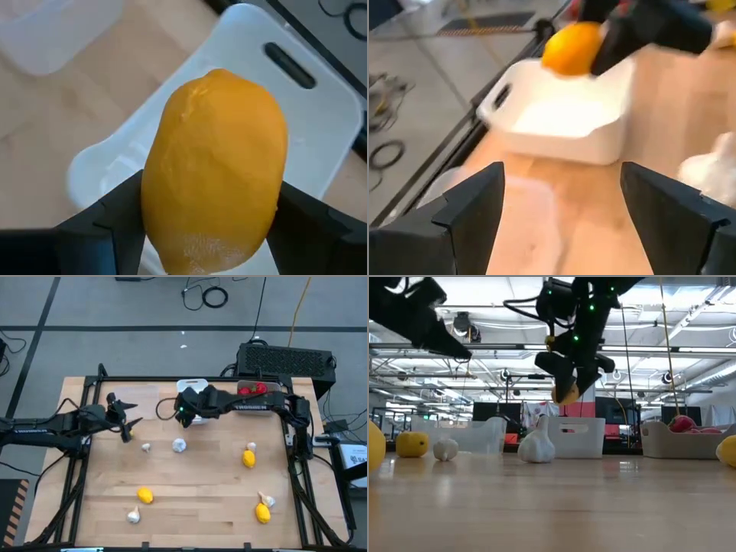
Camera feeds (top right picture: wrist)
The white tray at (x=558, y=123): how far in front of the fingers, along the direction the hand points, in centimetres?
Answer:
30 cm
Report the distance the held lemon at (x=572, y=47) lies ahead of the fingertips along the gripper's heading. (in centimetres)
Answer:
18 cm
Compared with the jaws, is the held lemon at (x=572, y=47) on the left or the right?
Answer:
right
